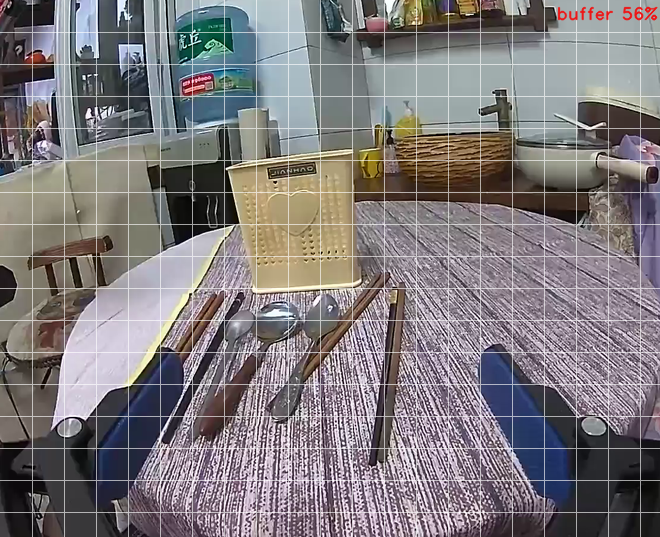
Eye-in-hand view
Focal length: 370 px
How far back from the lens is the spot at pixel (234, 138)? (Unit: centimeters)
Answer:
Looks like 100.1 centimeters.
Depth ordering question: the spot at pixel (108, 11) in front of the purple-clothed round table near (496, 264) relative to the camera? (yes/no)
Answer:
No.
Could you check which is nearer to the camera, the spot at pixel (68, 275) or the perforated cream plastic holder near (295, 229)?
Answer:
I'd say the perforated cream plastic holder near (295, 229).
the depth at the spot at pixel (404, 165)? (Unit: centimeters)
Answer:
I'd say 103.8 centimeters.
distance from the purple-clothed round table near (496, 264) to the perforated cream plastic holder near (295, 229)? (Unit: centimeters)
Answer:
~25.4 centimeters
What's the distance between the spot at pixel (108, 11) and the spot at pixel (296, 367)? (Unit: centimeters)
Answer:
Around 140.1 centimeters.
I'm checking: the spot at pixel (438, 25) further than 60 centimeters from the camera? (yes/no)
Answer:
Yes.
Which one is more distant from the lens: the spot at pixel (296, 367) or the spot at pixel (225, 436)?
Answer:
The spot at pixel (296, 367), it's more distant.
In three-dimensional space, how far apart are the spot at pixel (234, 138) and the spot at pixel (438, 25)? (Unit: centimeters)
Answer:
About 81.6 centimeters.
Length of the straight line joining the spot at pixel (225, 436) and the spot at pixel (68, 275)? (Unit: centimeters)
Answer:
~91.9 centimeters
